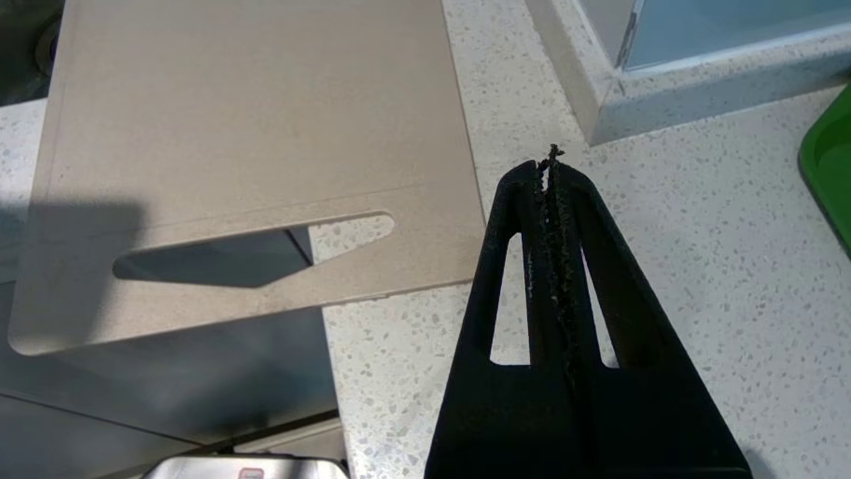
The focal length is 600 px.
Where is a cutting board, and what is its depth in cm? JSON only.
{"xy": [255, 114], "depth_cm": 36.3}
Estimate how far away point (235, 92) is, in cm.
36.9
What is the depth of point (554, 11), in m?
0.36
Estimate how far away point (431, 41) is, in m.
0.39
